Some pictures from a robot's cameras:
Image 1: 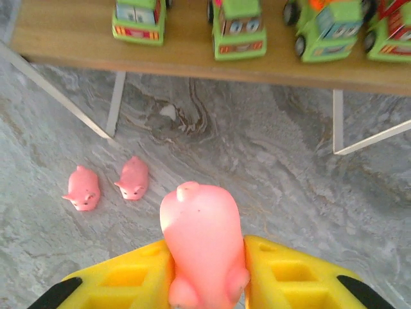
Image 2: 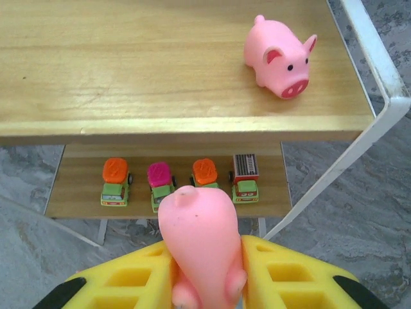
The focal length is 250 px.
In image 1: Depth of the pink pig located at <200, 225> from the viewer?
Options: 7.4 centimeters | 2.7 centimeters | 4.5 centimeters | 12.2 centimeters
7.4 centimeters
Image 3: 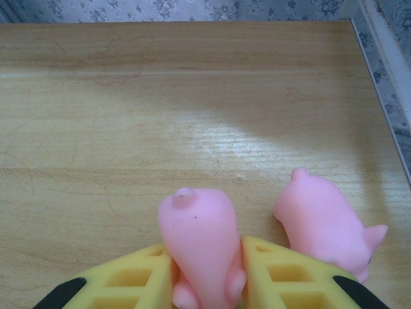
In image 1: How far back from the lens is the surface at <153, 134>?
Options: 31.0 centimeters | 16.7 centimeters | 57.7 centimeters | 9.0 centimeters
31.0 centimeters
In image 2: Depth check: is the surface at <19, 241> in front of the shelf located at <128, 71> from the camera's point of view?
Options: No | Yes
No
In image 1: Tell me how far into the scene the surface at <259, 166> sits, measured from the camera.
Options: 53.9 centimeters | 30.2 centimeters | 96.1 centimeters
30.2 centimeters
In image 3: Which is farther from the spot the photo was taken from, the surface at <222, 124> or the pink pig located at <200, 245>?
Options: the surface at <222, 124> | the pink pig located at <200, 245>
the surface at <222, 124>
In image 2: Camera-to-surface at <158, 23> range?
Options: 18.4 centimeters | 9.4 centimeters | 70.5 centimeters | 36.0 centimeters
18.4 centimeters
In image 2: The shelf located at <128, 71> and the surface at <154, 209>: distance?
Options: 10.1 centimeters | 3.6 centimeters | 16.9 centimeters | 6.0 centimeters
16.9 centimeters
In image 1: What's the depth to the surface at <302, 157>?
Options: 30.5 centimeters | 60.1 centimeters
30.5 centimeters
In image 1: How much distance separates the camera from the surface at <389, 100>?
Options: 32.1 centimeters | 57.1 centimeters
32.1 centimeters
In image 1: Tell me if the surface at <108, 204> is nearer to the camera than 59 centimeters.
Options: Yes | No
Yes
